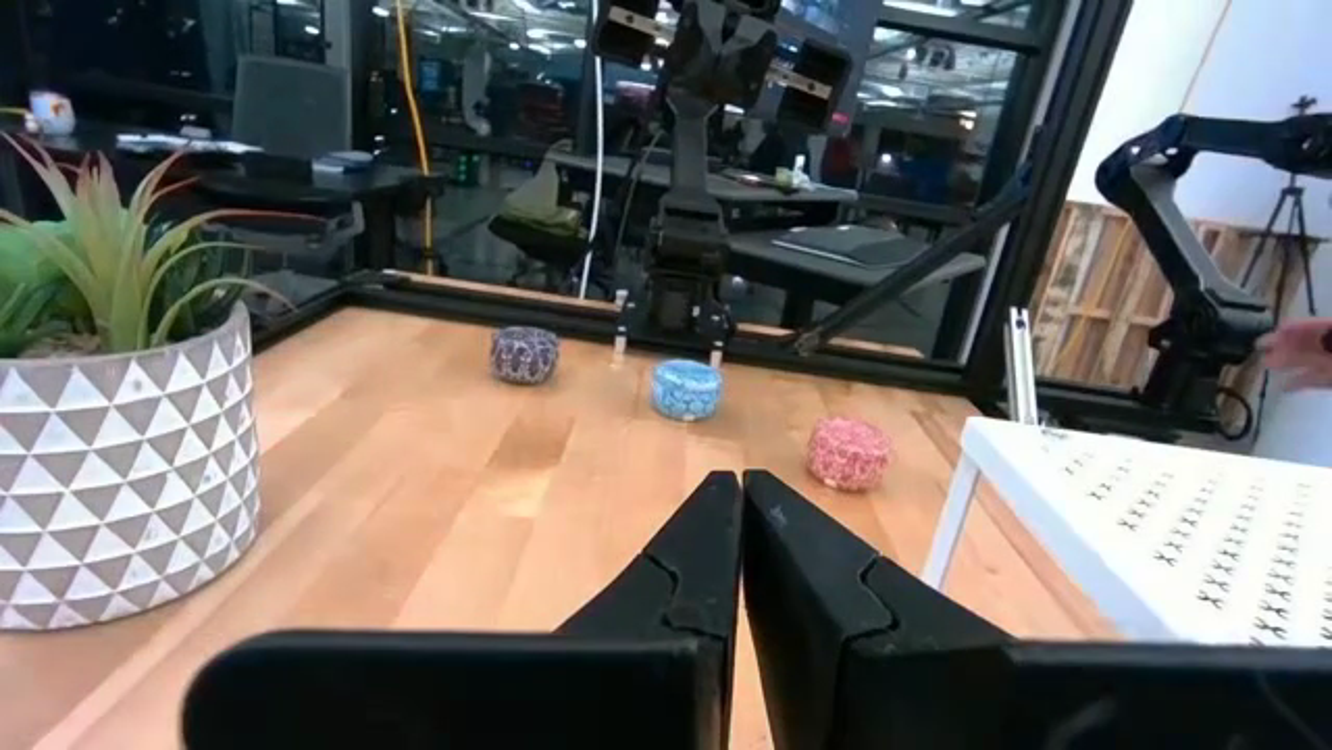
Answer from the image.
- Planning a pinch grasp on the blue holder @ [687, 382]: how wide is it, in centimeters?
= 6.1
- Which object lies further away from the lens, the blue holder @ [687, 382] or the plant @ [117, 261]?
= blue holder
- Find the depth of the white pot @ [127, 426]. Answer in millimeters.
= 274
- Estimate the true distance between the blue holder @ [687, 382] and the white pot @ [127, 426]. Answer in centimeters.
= 39.9
